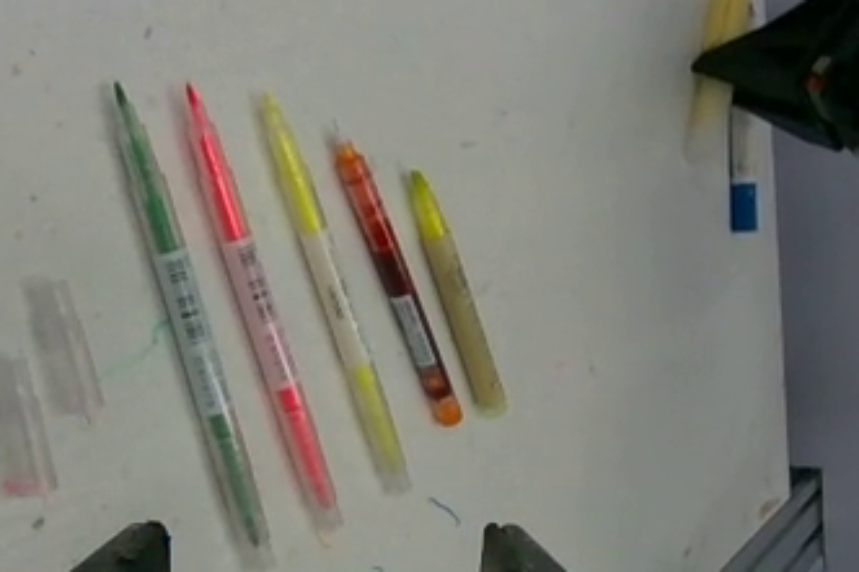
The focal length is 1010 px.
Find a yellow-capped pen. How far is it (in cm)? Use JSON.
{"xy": [433, 226], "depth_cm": 36.9}
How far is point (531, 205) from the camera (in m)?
0.44
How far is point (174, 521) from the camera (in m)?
0.28
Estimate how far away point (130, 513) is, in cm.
27.2
